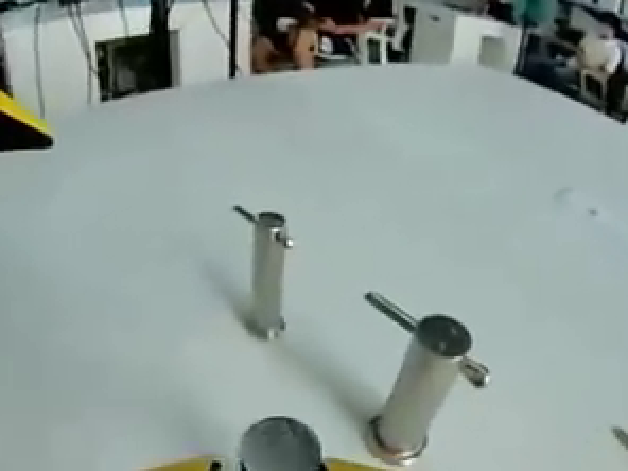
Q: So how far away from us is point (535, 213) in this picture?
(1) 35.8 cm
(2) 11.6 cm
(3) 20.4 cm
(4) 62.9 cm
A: (1) 35.8 cm
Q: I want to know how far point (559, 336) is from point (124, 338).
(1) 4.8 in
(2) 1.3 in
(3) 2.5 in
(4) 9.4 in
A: (4) 9.4 in
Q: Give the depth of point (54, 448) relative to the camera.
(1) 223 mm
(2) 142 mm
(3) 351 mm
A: (2) 142 mm
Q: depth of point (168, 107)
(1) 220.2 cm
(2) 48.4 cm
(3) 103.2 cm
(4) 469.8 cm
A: (2) 48.4 cm
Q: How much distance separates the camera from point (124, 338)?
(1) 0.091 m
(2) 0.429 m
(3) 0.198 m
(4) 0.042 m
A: (3) 0.198 m
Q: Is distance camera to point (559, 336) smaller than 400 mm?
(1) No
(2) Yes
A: (2) Yes
